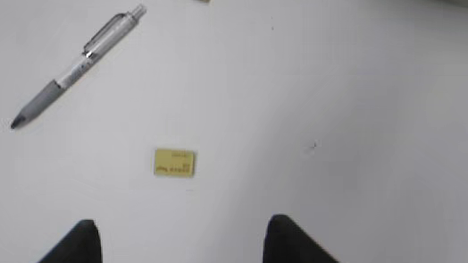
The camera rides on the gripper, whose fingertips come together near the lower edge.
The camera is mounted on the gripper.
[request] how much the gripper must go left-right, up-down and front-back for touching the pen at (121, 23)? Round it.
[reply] Left: 4 cm, then up: 3 cm, then forward: 26 cm
